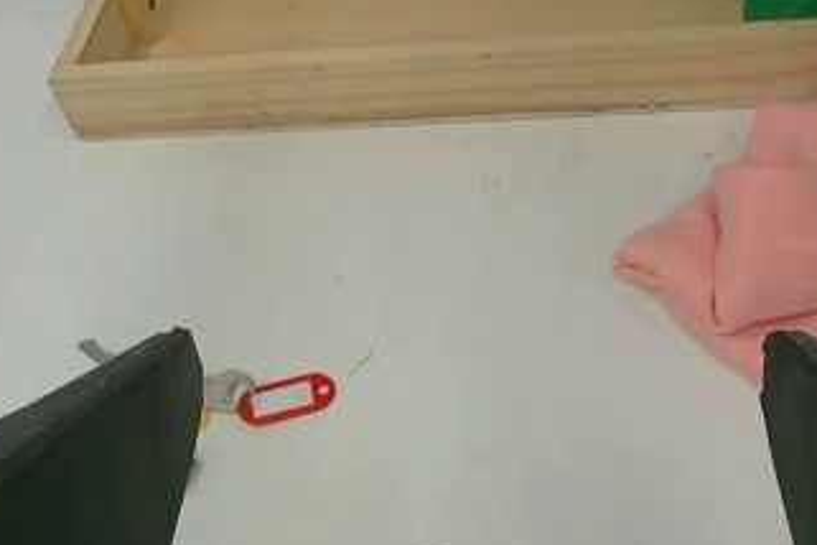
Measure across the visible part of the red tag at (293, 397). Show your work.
Physical span ≈ 4.9 cm
Edges: (239, 411), (335, 387)
Span in pixels = √((335 − 239)² + (411 − 387)²) = 99 px
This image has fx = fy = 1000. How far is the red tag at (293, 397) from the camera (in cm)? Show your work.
Distance = focal length × physical span / span in pixels = 1000 × 4.9 / 99 = 49.5 cm
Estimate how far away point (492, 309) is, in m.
0.519
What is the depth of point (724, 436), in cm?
45.8
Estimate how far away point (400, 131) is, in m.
0.616
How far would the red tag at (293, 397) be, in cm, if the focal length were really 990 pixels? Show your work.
Distance = focal length × physical span / span in pixels = 990 × 4.9 / 99 = 49.0 cm
